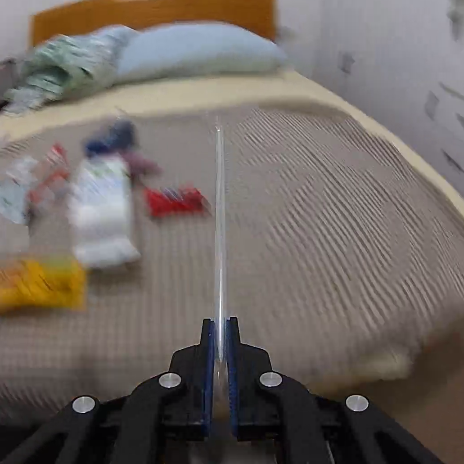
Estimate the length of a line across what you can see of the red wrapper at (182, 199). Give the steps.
Physical size: about 9.4 cm
Endpoints: (147, 203), (203, 197)
Apparent size = sqrt((203 - 147)^2 + (203 - 197)^2) = 56 px
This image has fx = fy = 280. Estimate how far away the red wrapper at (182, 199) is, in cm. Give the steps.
Depth = focal length * physical size / apparent size = 280 * 9.4 / 56 = 47.0 cm
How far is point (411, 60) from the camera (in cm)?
90.3
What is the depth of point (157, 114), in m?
0.758
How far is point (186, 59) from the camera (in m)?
1.069
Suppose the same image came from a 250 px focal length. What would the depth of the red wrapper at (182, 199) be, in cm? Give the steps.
Depth = focal length * physical size / apparent size = 250 * 9.4 / 56 = 42.0 cm
